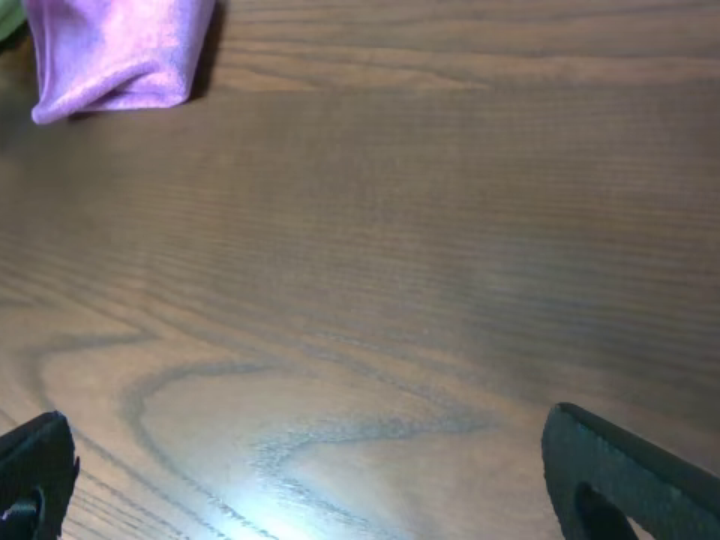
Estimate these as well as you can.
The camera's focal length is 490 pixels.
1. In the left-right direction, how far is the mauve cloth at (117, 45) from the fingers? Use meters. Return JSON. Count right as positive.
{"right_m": -0.135}
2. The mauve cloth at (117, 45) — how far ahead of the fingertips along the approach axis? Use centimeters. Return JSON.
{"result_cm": 31.7}
